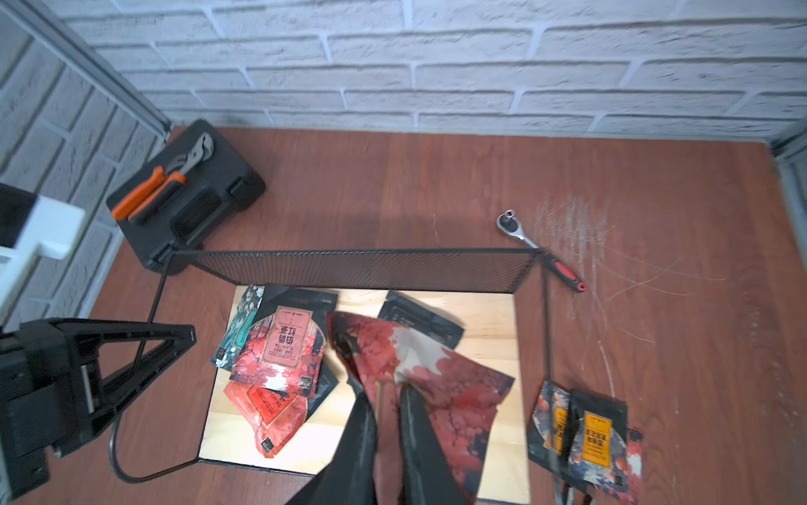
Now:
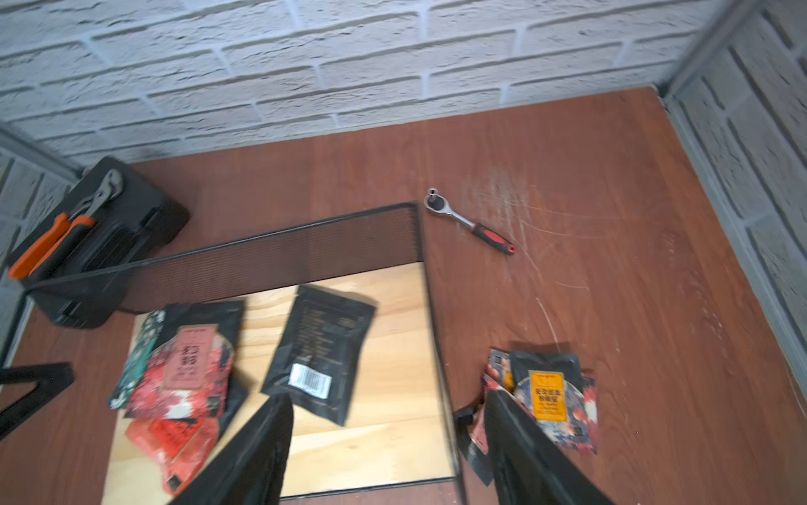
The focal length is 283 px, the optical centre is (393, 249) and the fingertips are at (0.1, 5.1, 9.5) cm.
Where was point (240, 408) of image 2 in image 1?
[329, 394]
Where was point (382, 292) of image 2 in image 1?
[471, 315]
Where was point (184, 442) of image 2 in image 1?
[277, 412]
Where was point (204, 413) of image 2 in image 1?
[297, 390]
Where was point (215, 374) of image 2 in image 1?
[309, 357]
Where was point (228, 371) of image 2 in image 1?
[321, 357]
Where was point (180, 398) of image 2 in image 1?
[276, 372]
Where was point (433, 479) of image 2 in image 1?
[502, 501]
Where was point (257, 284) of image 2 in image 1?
[350, 282]
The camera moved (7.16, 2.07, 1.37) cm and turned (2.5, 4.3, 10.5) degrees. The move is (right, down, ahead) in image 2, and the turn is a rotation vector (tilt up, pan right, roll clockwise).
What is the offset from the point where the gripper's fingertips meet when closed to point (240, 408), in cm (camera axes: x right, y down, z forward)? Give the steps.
Same point in image 1: (329, 394)
Lens distortion: small
Without the rotation = (329, 394) rotated by (-2.5, -4.3, -10.5) degrees = (335, 424)
Disparity in x = 335 - 240 = 95 px
Pixels from centre = 335 - 393 = -58 px
Depth = (focal length · move right - pixels from centre · move ahead) / disparity = (283 · 7.16 - (-58) · 1.37) / 95 = (2026.28 - (-79.46)) / 95 = 2105.74 / 95 = 22.2 cm
Right of the camera ≈ -12.0 cm
Down from the camera ≈ 11.6 cm
From the fingertips = (right, down, depth) - fingertips = (-12.0, 11.6, 22.2) - (0.1, 5.1, 9.5) = (-12.1, 6.5, 12.7) cm
Between the fingers? no
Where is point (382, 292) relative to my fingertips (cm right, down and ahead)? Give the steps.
Same point in image 1: (471, 315)
Lens distortion: small
Without the rotation = (471, 315) rotated by (-2.5, -4.3, -10.5) degrees = (461, 313)
Disparity in x = 461 - 382 = 79 px
Pixels from centre = 461 - 393 = 68 px
Depth = (focal length · move right - pixels from centre · move ahead) / disparity = (283 · 7.16 - 68 · 1.37) / 79 = (2026.28 - 93.16) / 79 = 1933.12 / 79 = 24.5 cm
Right of the camera ≈ -0.9 cm
Down from the camera ≈ 3.5 cm
From the fingertips = (right, down, depth) - fingertips = (-0.9, 3.5, 24.5) - (0.1, 5.1, 9.5) = (-1.0, -1.6, 15.0) cm
Between the fingers? no
